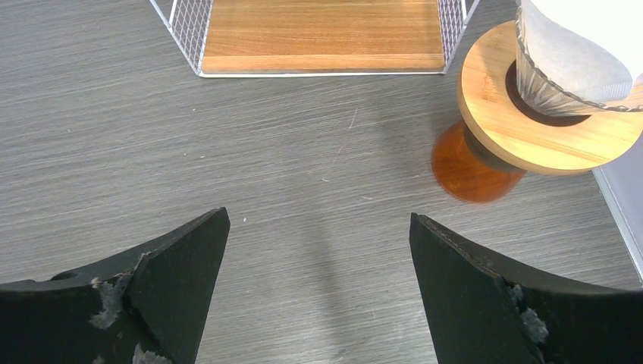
How far does the round wooden stand at (540, 126) lie from the point of view of this shot? Answer in m. Answer: About 0.212 m.
Need the farther of the point at (263, 222) and the point at (525, 14) from the camera. Answer: The point at (263, 222) is further away.
I want to know how far the point at (190, 234) is from the camera. Answer in m. Answer: I'd estimate 0.112 m.
Say the depth of the point at (1, 135). Answer in m. Answer: I'd estimate 0.397 m.
From where this photo was taken, how far away is the point at (42, 99)? Answer in m. Answer: The camera is 0.410 m from the point at (42, 99).
